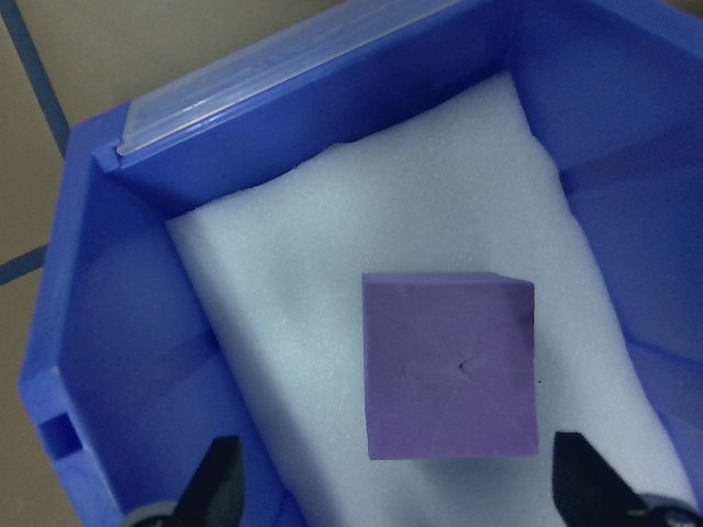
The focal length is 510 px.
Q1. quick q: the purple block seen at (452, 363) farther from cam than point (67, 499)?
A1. No.

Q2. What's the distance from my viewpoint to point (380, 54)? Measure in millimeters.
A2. Around 193 millimeters.

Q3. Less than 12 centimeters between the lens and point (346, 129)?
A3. No.

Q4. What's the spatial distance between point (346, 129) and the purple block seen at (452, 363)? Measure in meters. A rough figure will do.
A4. My estimate is 0.11 meters.

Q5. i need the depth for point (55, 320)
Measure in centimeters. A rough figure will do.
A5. That's 14 centimeters.

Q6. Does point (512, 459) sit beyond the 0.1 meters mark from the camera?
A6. Yes.

